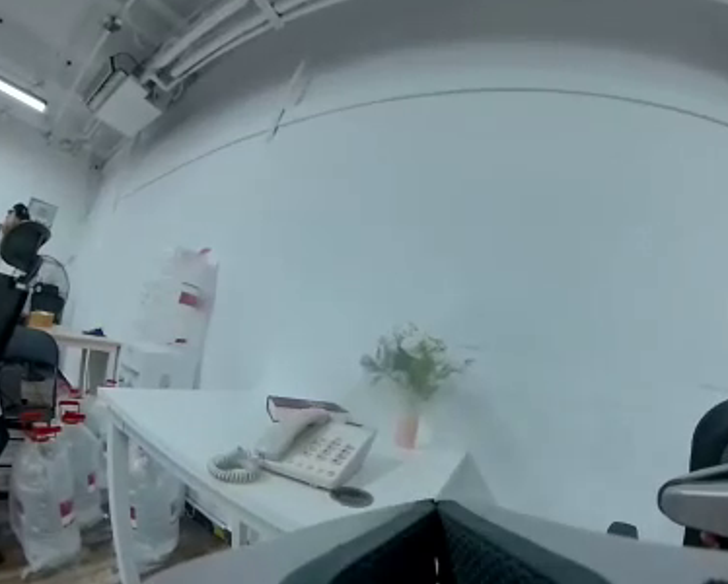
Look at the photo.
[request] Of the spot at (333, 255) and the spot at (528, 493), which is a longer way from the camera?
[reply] the spot at (333, 255)
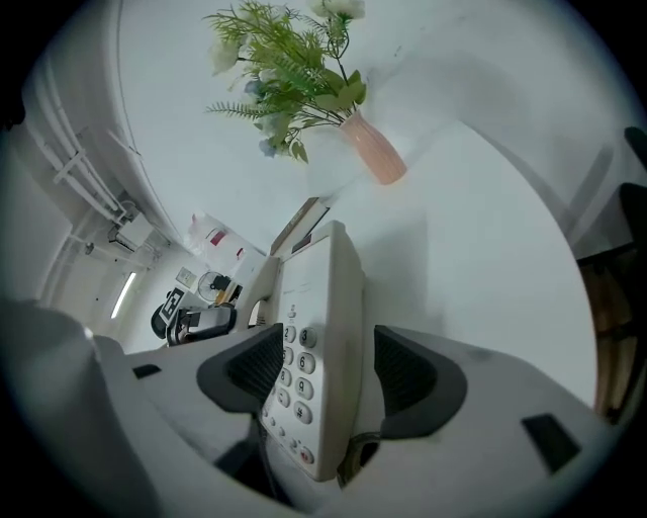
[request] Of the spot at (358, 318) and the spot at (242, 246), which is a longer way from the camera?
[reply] the spot at (242, 246)
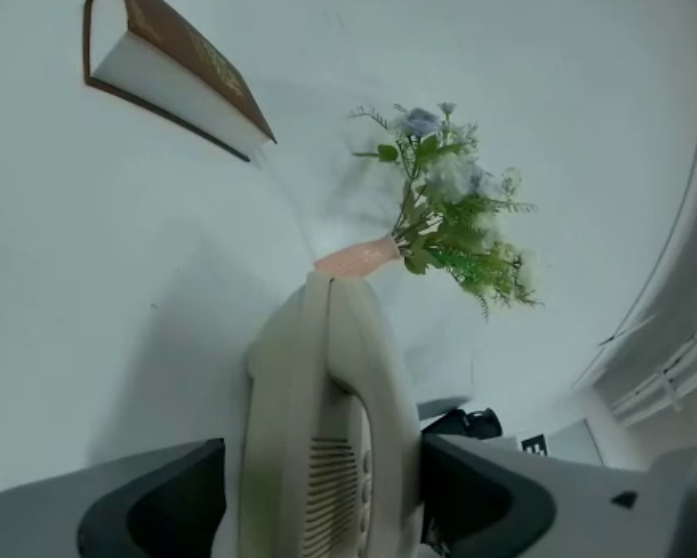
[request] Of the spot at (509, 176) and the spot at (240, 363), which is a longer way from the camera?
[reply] the spot at (509, 176)
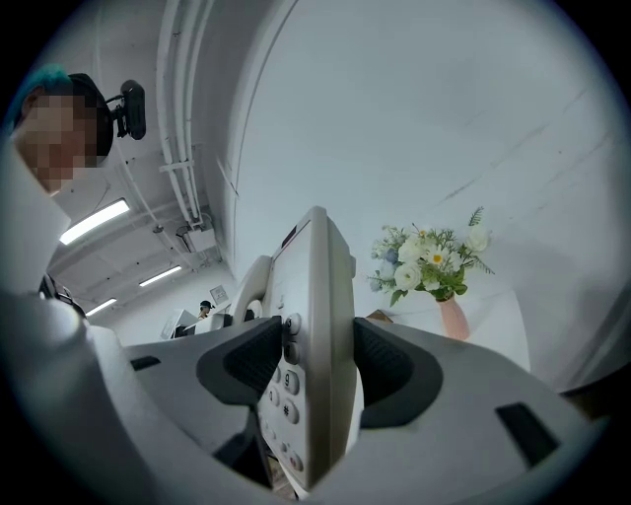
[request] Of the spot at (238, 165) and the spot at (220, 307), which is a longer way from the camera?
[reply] the spot at (220, 307)
